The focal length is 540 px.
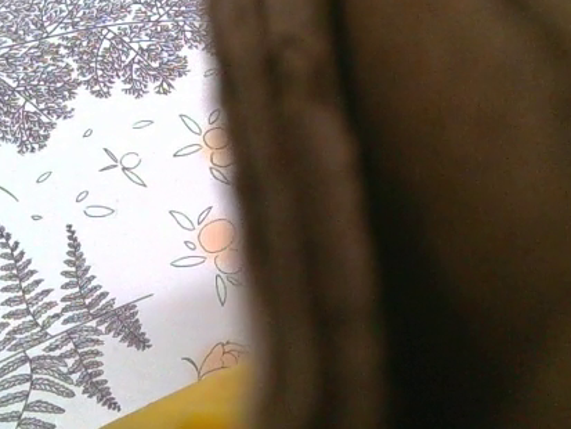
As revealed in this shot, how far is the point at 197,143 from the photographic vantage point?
19.6 cm

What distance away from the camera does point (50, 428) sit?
0.162 metres

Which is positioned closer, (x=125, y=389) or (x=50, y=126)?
(x=125, y=389)

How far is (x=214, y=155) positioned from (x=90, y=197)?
0.045 m

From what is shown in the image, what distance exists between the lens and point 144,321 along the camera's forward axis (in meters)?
0.174

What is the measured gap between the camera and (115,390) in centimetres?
16.7

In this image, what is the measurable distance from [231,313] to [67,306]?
0.052 m

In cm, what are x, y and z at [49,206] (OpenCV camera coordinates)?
(-8.0, -0.3, 18.5)

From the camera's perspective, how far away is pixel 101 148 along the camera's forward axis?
7.59 inches

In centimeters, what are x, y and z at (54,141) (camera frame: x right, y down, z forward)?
(-8.3, -2.6, 19.3)

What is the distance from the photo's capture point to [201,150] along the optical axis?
19.5cm

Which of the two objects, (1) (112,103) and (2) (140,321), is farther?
(1) (112,103)

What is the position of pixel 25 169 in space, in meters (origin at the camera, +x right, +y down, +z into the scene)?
(-0.091, -0.016, 0.189)

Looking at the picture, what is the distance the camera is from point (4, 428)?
0.530 feet

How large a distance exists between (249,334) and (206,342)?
1.4cm

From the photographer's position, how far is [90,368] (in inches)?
6.62

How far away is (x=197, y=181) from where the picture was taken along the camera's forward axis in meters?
0.191

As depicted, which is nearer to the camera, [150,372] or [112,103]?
[150,372]

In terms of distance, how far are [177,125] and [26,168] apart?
2.13 inches

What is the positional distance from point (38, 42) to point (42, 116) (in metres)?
0.034
